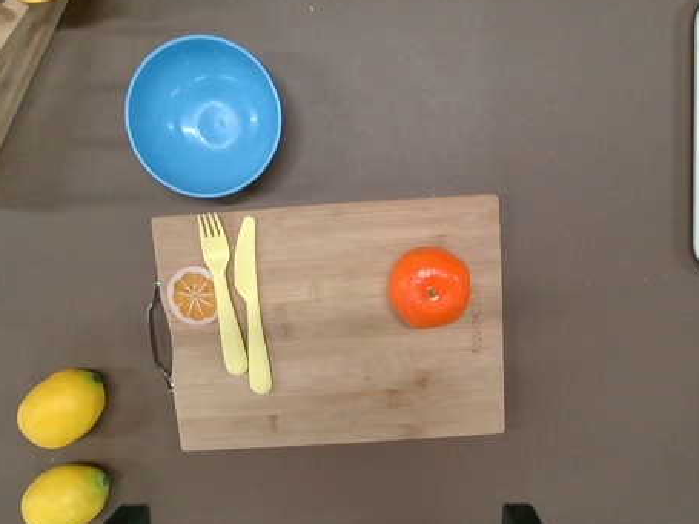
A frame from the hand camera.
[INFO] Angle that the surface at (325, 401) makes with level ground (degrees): 1°
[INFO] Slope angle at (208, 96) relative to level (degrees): 14°
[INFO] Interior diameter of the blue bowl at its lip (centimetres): 12.5 cm
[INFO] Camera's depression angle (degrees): 83°
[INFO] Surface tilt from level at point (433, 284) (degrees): 9°
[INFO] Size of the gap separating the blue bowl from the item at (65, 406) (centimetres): 20.0 cm
